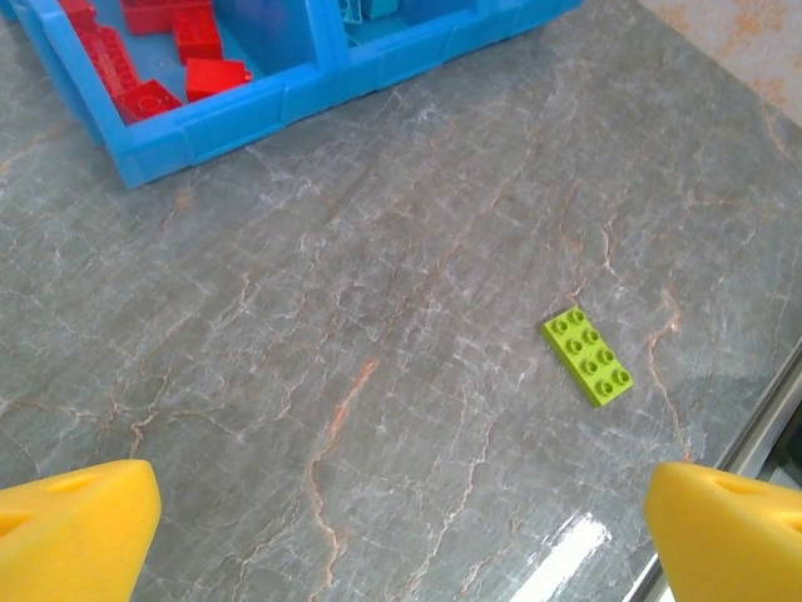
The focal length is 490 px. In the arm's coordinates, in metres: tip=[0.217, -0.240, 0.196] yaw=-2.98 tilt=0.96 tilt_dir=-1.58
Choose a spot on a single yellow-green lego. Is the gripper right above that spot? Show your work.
Single yellow-green lego: at (589, 358)
Where the gripper would land: (320, 535)
Error right in the image: about 0.168 m
Error up in the image: about 0.106 m
Image right, in the arm's axes = (cos(yaw), sin(yaw)) = (cos(-2.98), sin(-2.98)) = (-0.987, -0.161)
Image up, in the arm's axes = (-sin(yaw), cos(yaw)) = (0.161, -0.987)
Move = error right * image right + error up * image up = 0.168 * (-0.987, -0.161) + 0.106 * (0.161, -0.987) = (-0.149, -0.132) m
New position = tip + move = (0.217, -0.240) + (-0.149, -0.132) = (0.068, -0.372) m
Length of the move = sqrt((-0.149)^2 + (-0.132)^2) = 0.199 m
Lined up (within 0.02 m)? 0.199 >= 0.02, so no
